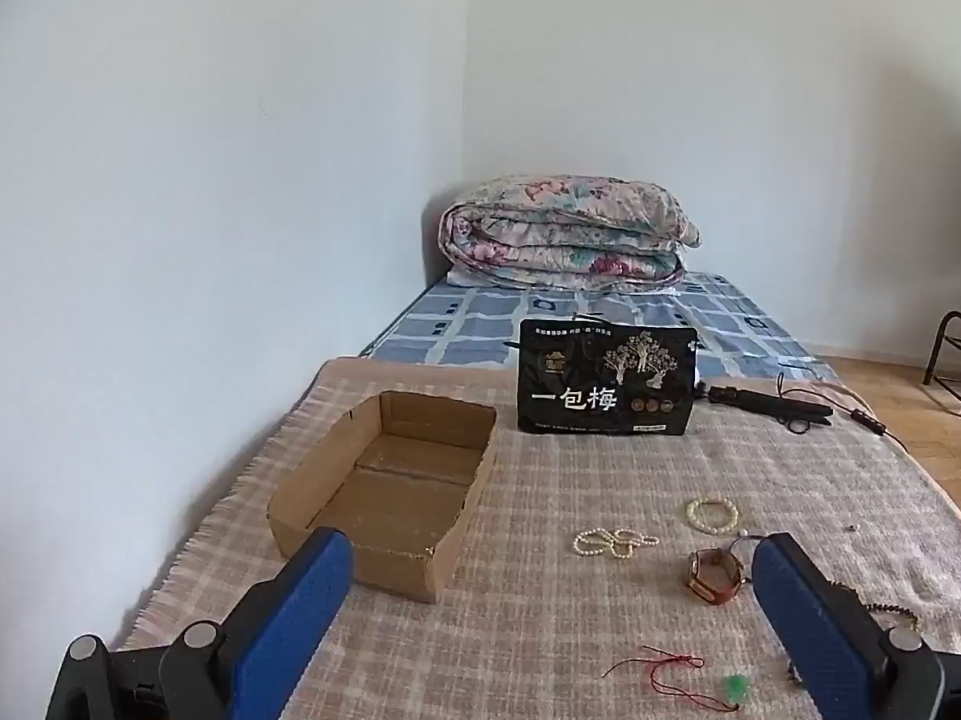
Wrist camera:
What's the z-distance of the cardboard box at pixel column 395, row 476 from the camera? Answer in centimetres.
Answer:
52.5 cm from the camera.
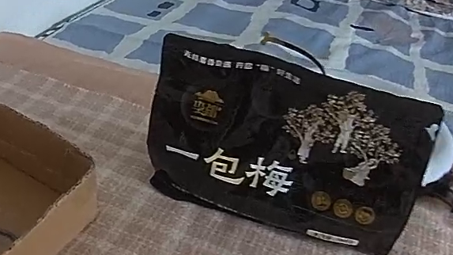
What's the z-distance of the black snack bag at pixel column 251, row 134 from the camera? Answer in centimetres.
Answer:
39.6 cm from the camera.
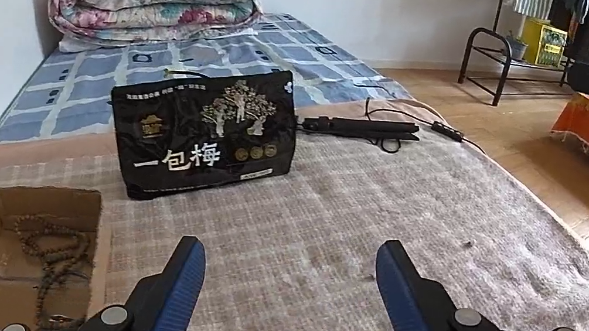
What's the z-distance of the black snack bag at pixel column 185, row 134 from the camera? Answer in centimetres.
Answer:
43.5 cm from the camera.
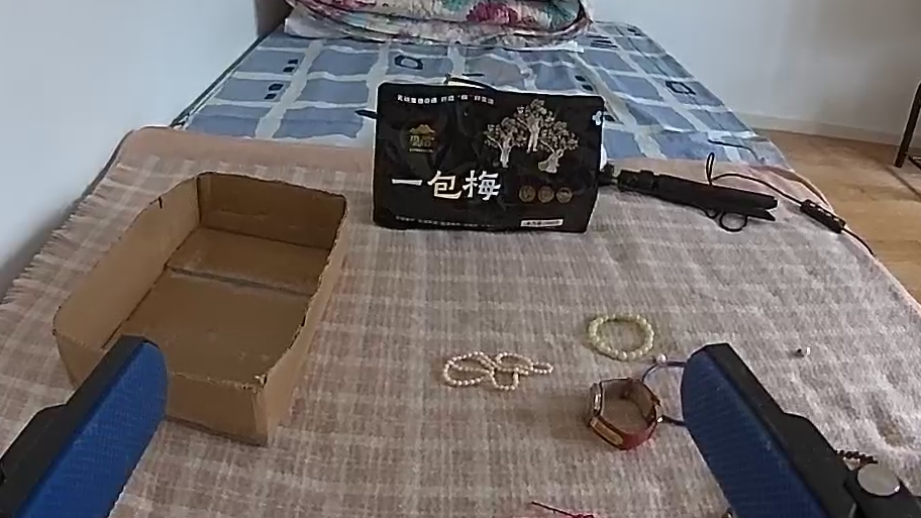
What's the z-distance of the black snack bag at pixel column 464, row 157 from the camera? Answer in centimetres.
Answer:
62.7 cm from the camera.
